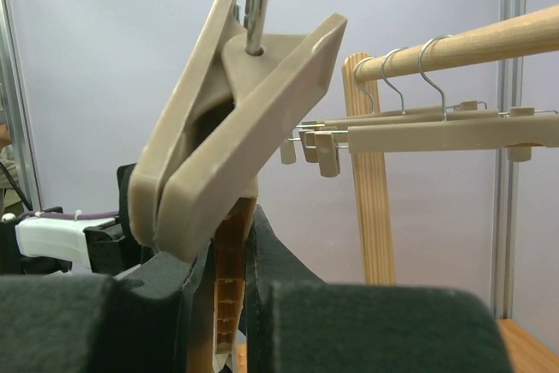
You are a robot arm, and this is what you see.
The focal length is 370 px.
How close are the fingertips to the top clip at (x=231, y=124), distance-wise? (in inches) 3.1
